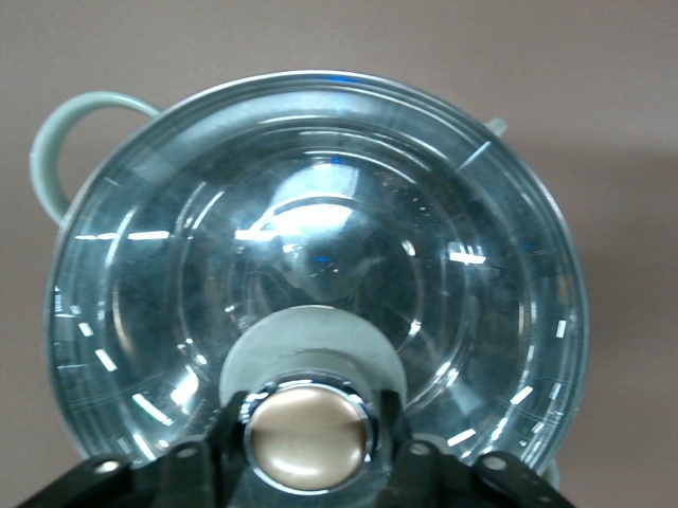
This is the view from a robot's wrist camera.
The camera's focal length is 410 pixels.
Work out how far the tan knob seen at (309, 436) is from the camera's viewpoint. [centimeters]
13
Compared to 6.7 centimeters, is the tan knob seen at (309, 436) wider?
Nope
